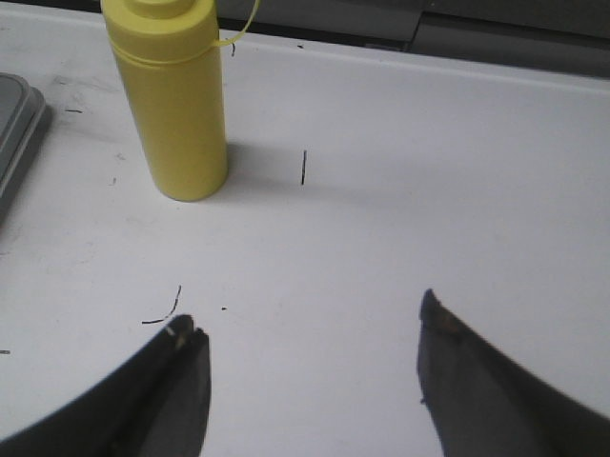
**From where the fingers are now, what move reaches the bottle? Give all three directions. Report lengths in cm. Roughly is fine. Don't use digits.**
Left eight centimetres; up seven centimetres; forward seventeen centimetres

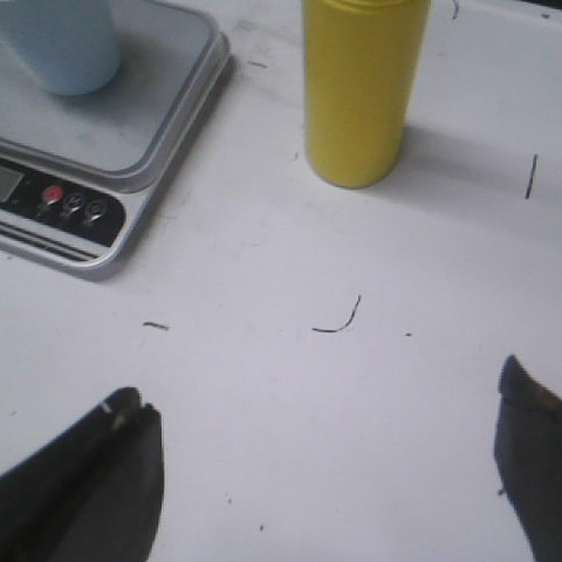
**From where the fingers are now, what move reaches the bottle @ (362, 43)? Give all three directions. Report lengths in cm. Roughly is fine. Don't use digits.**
Right two centimetres; up seven centimetres; forward nineteen centimetres

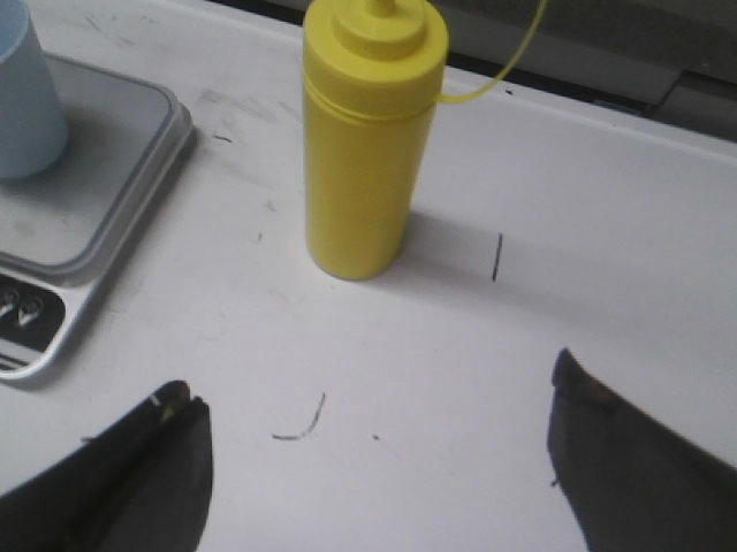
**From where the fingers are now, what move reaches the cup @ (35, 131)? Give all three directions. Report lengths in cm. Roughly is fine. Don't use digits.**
Left eighteen centimetres; up three centimetres; forward twenty-one centimetres

